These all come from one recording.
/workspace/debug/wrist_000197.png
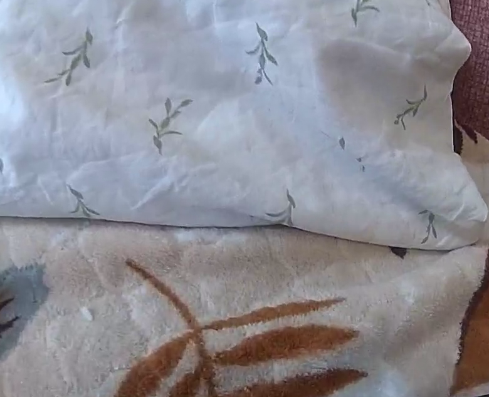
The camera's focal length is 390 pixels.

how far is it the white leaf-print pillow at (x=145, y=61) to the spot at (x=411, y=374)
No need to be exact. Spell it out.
six inches
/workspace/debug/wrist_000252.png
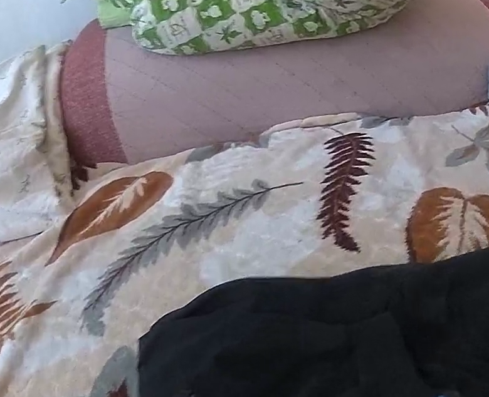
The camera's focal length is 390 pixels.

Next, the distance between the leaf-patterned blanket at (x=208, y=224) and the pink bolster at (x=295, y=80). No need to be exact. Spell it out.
ten inches
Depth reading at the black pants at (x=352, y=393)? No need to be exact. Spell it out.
seven inches
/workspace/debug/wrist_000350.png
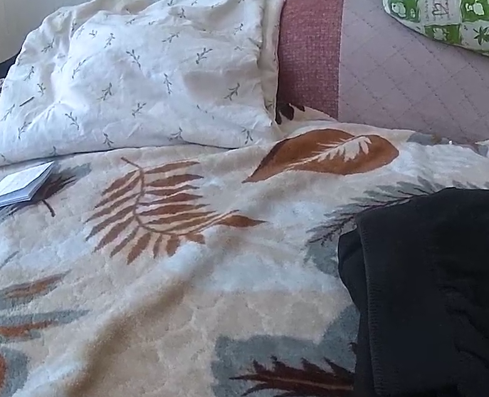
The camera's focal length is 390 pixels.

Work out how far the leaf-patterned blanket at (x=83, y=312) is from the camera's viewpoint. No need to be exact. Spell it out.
nine inches
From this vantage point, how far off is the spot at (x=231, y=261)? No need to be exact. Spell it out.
ten inches
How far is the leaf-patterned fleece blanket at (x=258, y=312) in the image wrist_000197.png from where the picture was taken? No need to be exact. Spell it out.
five inches
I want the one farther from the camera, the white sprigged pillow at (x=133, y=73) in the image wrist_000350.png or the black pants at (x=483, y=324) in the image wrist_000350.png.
the white sprigged pillow
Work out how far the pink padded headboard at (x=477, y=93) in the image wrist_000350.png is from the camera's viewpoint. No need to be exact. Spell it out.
seventeen inches
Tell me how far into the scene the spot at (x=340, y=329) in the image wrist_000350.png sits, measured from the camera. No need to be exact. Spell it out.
eight inches
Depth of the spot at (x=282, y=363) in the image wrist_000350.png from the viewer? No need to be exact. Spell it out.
eight inches
